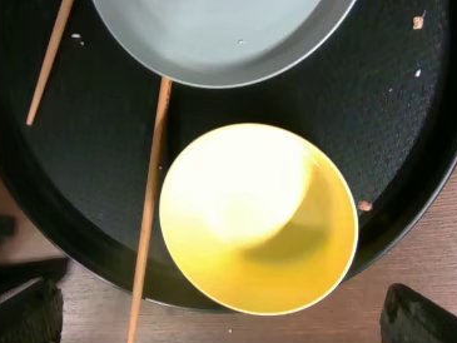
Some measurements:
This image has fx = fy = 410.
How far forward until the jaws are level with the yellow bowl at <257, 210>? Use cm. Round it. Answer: Still 17 cm.
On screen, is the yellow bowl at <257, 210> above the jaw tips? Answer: Yes.
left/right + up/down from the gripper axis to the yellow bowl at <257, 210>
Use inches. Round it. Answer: Move 1 in right and 3 in down.
